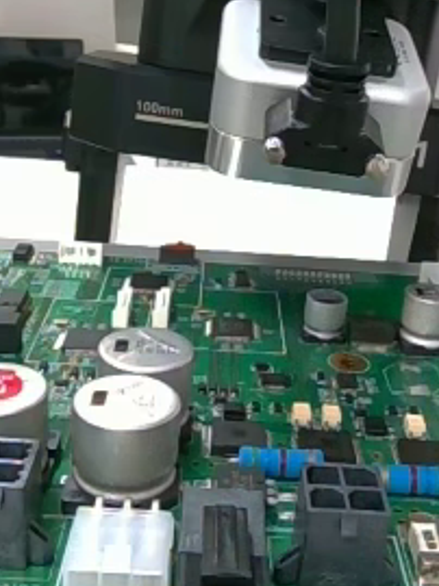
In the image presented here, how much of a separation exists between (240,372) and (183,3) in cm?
10.1

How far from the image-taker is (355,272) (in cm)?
25.5

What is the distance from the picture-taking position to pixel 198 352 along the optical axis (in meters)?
0.204

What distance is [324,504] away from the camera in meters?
0.132

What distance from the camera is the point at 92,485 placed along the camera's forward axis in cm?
14.7

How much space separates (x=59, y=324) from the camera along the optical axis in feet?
0.708

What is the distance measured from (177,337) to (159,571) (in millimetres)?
61

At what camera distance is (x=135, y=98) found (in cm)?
23.3

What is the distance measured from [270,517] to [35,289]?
11.3cm

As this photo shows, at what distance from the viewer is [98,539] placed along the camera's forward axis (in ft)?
0.409

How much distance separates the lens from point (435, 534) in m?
0.138

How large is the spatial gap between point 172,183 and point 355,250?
0.711 feet

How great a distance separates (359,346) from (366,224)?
0.532m

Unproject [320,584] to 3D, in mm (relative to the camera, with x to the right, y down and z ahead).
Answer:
(15, 44, 129)

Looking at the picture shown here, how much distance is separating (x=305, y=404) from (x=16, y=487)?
7.1cm

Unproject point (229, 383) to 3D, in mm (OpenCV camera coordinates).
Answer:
(2, 20, 190)

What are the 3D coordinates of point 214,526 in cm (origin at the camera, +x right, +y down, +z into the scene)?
(-0.1, 3.3, 12.2)

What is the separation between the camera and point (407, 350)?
0.680 feet
